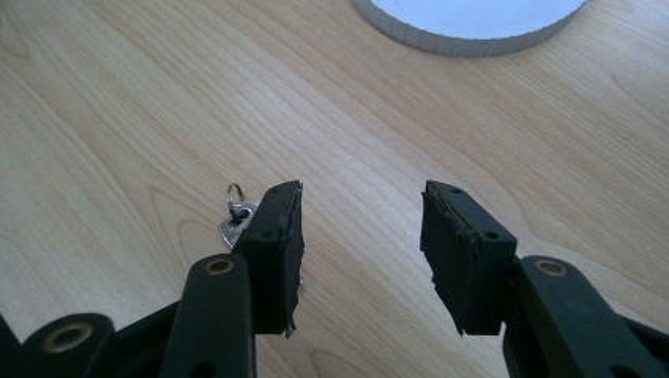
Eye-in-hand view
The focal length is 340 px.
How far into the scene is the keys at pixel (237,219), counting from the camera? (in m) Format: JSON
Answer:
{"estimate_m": 0.184}
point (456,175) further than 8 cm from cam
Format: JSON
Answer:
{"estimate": true}
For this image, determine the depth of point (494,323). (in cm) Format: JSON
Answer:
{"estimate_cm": 7.7}
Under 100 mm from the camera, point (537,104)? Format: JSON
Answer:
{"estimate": false}
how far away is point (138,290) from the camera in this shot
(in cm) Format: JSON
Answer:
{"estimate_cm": 18.1}
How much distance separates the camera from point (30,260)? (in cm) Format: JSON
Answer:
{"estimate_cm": 18.9}
